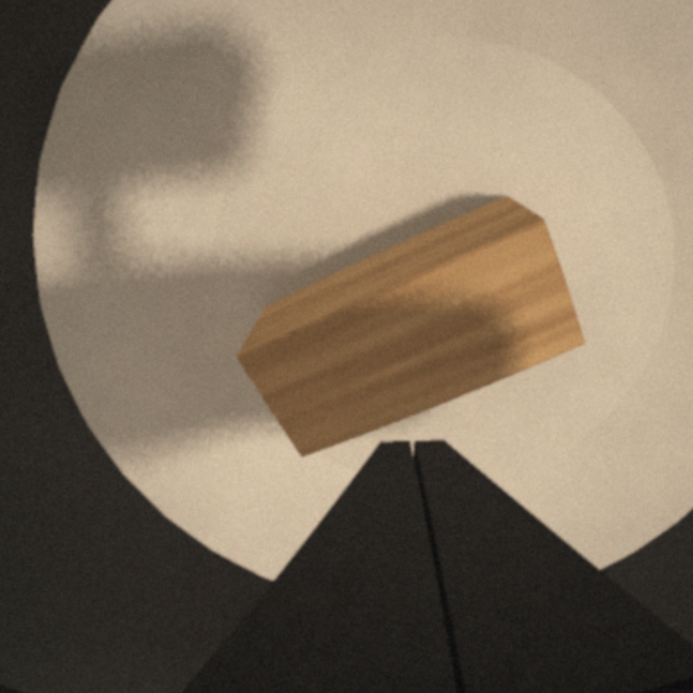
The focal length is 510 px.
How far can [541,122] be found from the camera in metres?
0.132

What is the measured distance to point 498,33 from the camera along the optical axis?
0.121m

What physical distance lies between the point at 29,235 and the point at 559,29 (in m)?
0.190

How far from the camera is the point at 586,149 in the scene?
134mm

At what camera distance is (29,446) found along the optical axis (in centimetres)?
20.5

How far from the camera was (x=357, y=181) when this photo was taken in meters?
0.144

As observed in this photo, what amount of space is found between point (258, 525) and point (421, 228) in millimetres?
126

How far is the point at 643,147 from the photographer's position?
0.431ft

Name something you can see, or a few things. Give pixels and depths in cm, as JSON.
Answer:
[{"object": "plate", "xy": [407, 115], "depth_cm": 13.5}, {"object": "block", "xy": [412, 326], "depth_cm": 12.1}]

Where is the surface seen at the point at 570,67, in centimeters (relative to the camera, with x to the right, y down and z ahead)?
(6.5, -8.1, 12.4)

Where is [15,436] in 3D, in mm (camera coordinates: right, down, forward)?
(-155, 43, 203)

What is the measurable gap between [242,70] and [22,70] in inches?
3.41

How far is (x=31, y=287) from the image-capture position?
0.558 ft

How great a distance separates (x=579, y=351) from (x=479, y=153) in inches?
2.96

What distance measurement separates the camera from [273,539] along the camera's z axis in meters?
0.191
